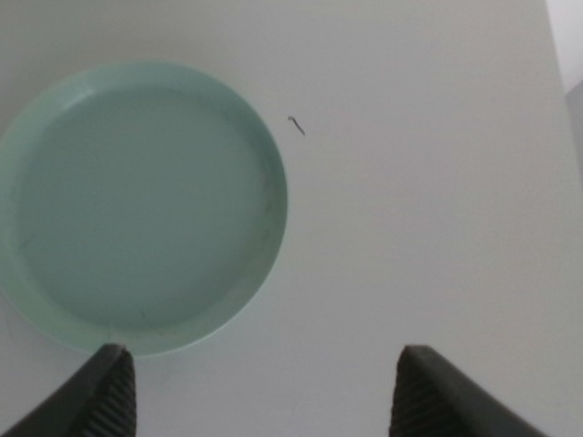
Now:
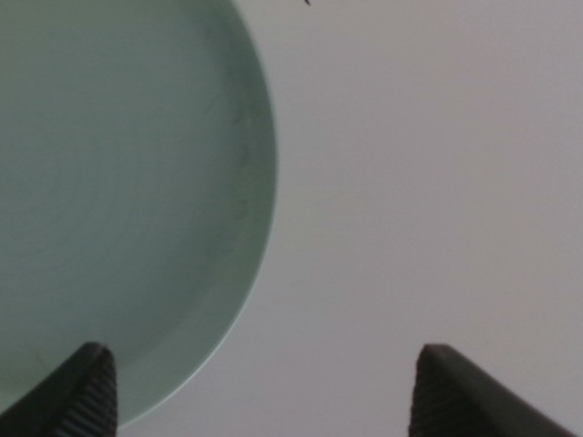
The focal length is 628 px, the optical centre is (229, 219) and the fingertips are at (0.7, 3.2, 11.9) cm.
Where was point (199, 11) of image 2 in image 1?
[247, 133]
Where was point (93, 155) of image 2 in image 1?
[182, 203]
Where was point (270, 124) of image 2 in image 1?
[283, 191]
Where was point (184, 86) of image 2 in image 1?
[237, 170]
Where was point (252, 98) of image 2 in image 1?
[274, 177]
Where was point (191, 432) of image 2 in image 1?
[228, 360]
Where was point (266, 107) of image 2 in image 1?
[283, 182]
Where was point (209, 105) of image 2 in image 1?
[250, 180]
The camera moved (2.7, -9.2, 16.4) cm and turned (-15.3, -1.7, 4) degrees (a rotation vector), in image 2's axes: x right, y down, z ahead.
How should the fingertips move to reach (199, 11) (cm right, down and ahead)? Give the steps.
Match in image 1: (247, 133)
Lens distortion: small
Without the rotation = (247, 133) rotated by (15.3, 1.7, -4) degrees = (255, -51)
Disparity in y = -51 − 11 = -62 px
Pixels from centre = -51 − 219 = -270 px
Depth = (focal length × move down − pixels from centre × move ahead) / disparity = (628 × (-9.2) − (-270) × 16.4) / (-62) = (-5777.6 − (-4428)) / (-62) = -1349.6 / (-62) = 21.8 cm
Right of the camera = (x − centre x) × depth / focal length = (199 − 229) × 21.8 / 628 = -1.0 cm
Down from the camera = (y − centre y) × depth / focal length = (11 − 219) × 21.8 / 628 = -7.2 cm
Offset = (right, down, depth) − fingertips = (-1.0, -7.2, 21.8) − (0.7, 3.2, 11.9) = (-1.7, -10.4, 9.9) cm
Would the fingertips close on that exact spot? no
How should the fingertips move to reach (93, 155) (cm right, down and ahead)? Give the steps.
Match in image 1: (182, 203)
Lens distortion: small
Without the rotation = (182, 203) rotated by (15.3, 1.7, -4) degrees = (192, 33)
Disparity in y = 33 − 155 = -122 px
Pixels from centre = 33 − 219 = -186 px
Depth = (focal length × move down − pixels from centre × move ahead) / disparity = (628 × (-9.2) − (-186) × 16.4) / (-122) = (-5777.6 − (-3050.4)) / (-122) = -2727.2 / (-122) = 22.4 cm
Right of the camera = (x − centre x) × depth / focal length = (93 − 229) × 22.4 / 628 = -4.9 cm
Down from the camera = (y − centre y) × depth / focal length = (155 − 219) × 22.4 / 628 = -2.3 cm
Offset = (right, down, depth) − fingertips = (-4.9, -2.3, 22.4) − (0.7, 3.2, 11.9) = (-5.6, -5.5, 10.5) cm
Would the fingertips close on that exact spot? no
